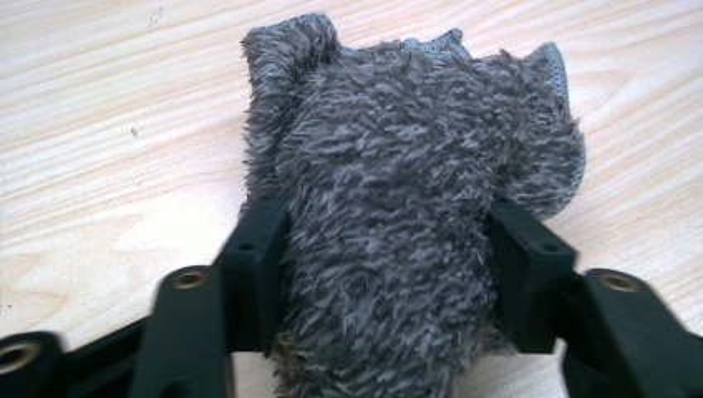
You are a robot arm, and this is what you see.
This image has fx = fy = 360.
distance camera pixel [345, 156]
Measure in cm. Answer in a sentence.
Pixel [345, 156] is at a depth of 8.3 cm.
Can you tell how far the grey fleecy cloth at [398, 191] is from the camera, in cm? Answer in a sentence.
The grey fleecy cloth at [398, 191] appears at a camera distance of 7.9 cm.
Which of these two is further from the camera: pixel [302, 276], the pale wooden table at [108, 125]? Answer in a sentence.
Comparing the pale wooden table at [108, 125] and pixel [302, 276], the more distant object is the pale wooden table at [108, 125].
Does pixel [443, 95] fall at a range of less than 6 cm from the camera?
No
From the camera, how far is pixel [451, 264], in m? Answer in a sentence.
The z-distance from the camera to pixel [451, 264] is 0.073 m.
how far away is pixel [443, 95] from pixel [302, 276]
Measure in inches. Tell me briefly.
Straight-line distance, pixel [302, 276] to pixel [443, 95]: 2.2 in.
